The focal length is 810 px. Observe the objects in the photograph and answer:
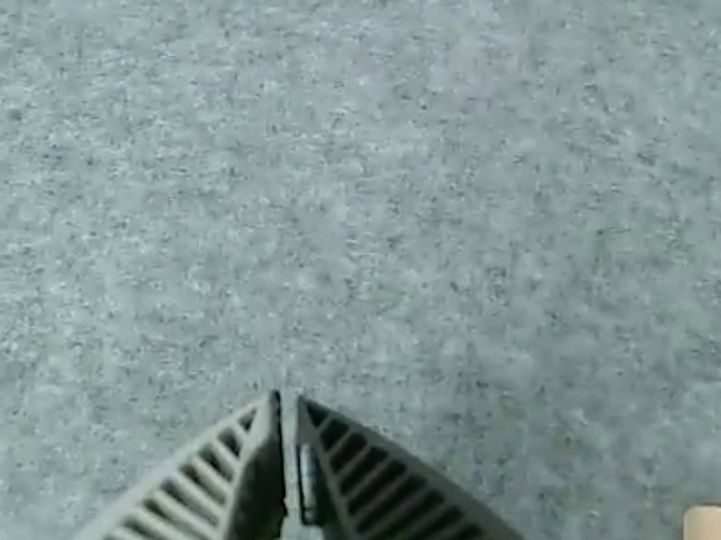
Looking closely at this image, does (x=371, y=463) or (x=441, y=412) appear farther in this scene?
(x=441, y=412)

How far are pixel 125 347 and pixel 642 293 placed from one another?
0.465 feet

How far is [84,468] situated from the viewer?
0.197 metres

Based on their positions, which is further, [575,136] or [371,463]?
[575,136]

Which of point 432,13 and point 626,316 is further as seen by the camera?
point 432,13

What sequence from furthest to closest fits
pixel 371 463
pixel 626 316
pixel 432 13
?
pixel 432 13 > pixel 626 316 > pixel 371 463

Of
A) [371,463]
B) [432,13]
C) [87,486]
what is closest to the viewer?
[371,463]

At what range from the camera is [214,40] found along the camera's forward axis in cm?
26.9

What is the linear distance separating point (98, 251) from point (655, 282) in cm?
15.5

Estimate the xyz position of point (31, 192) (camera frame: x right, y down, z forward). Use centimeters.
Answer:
(-9.3, -2.2, 23.6)

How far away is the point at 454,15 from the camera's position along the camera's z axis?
0.278m

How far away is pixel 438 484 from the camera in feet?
0.335

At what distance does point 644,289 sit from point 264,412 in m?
0.144

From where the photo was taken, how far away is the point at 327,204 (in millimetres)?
239

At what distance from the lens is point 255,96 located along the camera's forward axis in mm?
259

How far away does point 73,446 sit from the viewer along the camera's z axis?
0.200m

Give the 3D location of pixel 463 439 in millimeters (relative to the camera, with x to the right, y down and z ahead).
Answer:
(26, 43, 204)

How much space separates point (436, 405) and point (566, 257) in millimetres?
60

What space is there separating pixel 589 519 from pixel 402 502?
0.113 metres

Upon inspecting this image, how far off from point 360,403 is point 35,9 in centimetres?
17.1

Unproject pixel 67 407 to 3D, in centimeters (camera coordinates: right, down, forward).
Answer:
(-7.3, 3.4, 20.5)

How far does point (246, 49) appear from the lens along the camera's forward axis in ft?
0.878

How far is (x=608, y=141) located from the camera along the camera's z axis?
0.834 ft
